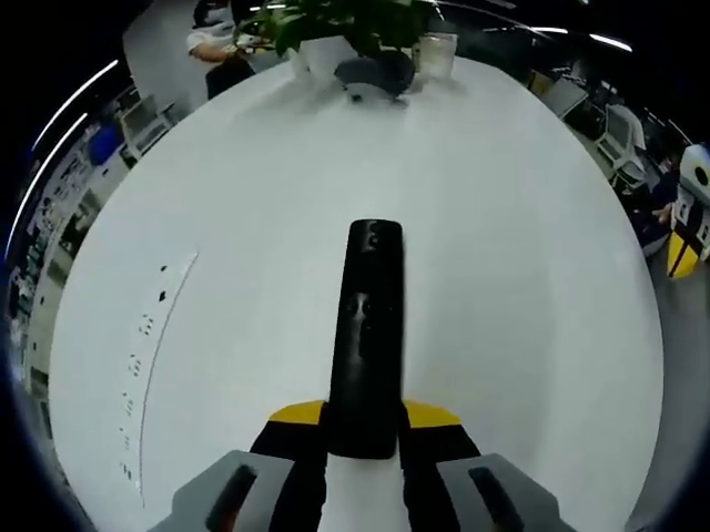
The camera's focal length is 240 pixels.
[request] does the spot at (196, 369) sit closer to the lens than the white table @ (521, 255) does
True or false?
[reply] True
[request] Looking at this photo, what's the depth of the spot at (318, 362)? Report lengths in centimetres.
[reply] 14.2
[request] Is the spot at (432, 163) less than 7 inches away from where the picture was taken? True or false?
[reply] False
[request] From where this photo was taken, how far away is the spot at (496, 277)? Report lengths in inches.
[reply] 6.5
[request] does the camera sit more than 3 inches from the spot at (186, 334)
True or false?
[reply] True
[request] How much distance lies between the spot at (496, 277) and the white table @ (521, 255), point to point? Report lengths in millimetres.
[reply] 41
